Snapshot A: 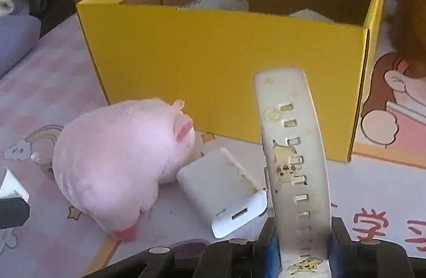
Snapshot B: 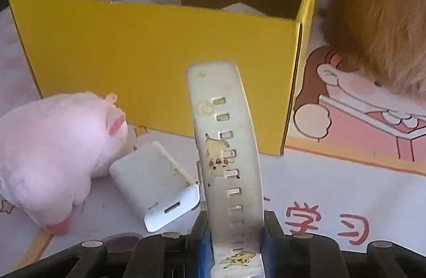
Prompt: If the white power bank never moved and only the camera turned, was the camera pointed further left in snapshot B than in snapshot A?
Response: no

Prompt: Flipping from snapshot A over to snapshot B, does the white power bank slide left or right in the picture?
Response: left

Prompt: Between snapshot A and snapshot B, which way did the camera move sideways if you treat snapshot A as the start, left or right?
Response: right

